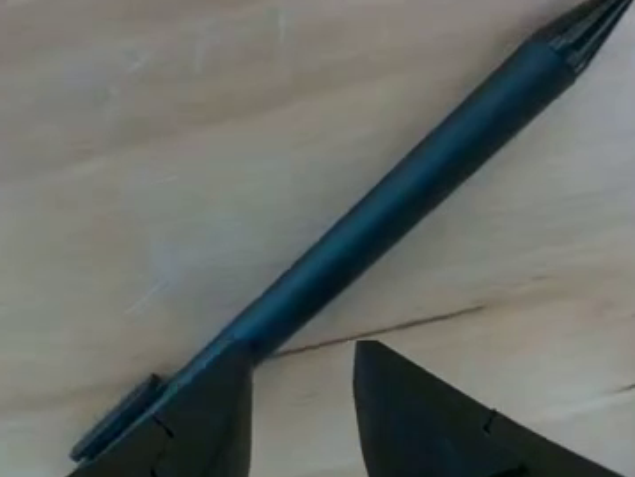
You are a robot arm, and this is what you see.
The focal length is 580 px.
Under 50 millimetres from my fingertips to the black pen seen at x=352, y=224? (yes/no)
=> yes
